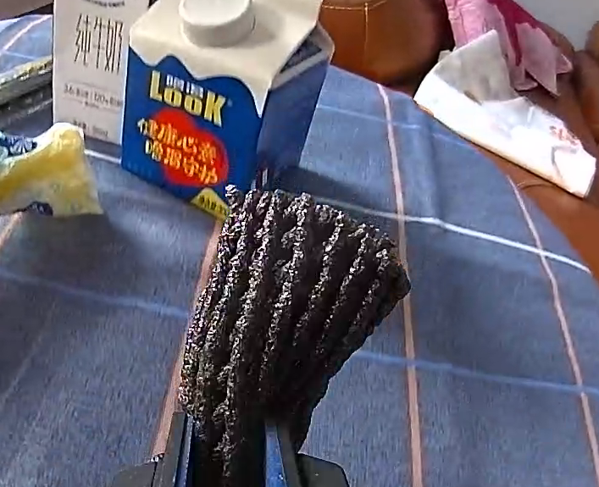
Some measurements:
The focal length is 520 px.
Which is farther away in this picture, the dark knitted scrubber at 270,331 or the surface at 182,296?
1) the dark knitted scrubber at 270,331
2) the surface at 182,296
2
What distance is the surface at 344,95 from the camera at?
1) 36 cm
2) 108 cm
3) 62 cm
1
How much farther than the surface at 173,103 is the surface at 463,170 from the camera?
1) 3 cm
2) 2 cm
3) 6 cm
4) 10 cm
4
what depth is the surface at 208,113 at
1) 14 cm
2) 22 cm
2
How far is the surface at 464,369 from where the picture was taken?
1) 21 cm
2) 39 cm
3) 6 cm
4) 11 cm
1
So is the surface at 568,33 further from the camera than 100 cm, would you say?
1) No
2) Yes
2
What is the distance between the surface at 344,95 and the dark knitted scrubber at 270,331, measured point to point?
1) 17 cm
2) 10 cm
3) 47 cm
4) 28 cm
4
